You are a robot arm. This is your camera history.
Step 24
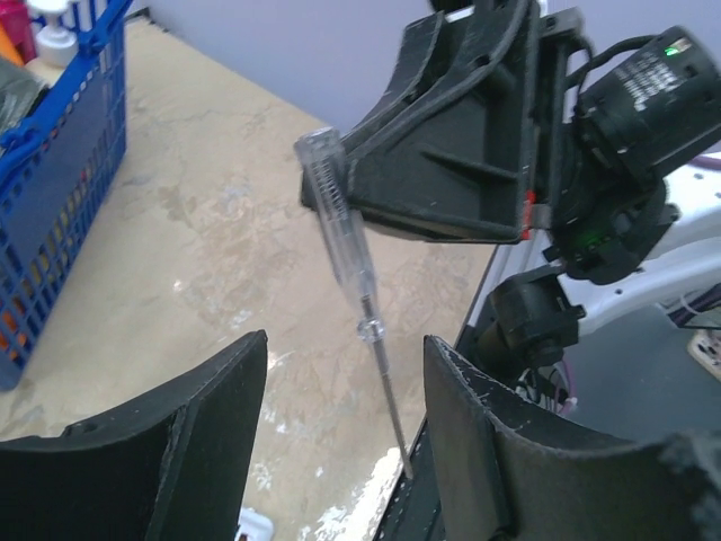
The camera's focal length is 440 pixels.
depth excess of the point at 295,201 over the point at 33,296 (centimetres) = 23.0
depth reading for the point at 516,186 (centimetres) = 16.6
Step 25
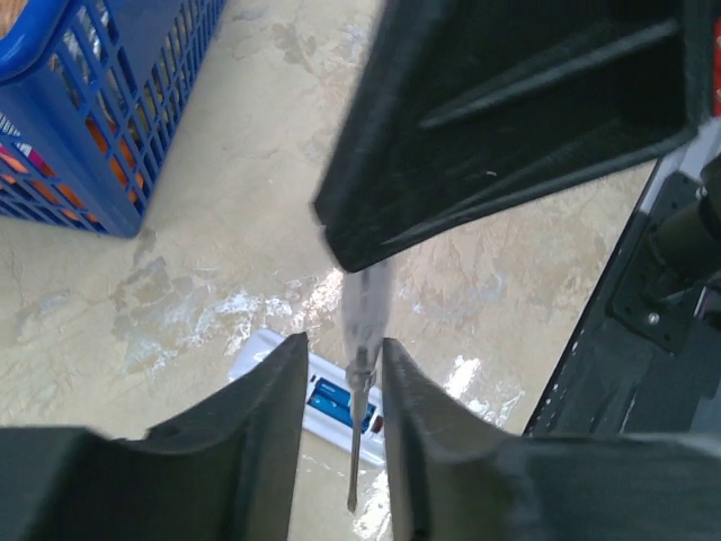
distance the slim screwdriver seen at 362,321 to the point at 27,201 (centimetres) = 28.1
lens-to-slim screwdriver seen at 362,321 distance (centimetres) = 12.3
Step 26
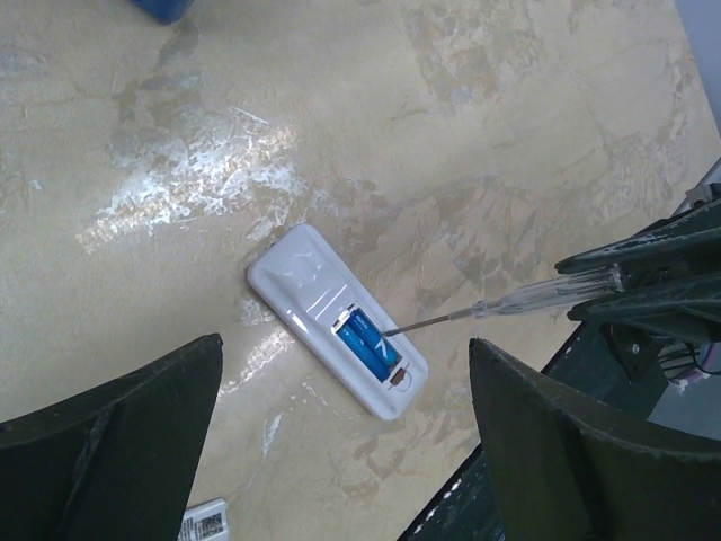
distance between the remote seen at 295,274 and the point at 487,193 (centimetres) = 17.8
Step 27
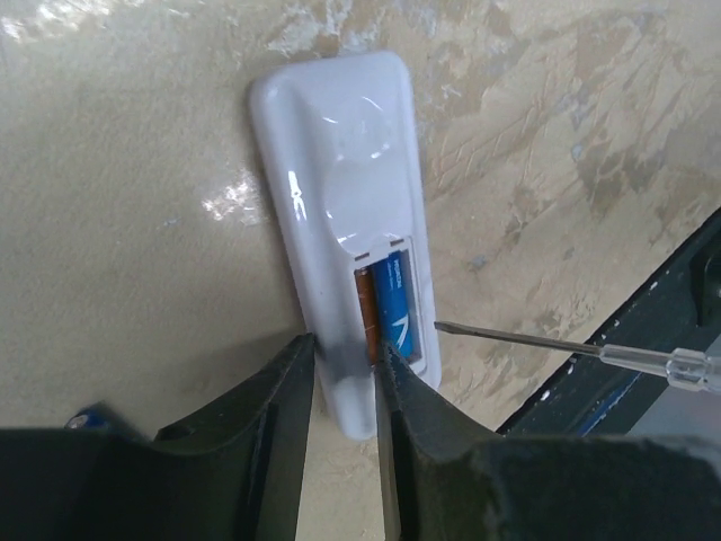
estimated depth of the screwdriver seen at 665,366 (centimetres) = 10.8
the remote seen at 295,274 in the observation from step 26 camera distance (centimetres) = 24.2
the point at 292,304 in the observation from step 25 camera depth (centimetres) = 34.8
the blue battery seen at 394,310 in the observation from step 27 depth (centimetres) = 14.8
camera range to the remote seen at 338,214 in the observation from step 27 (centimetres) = 12.8
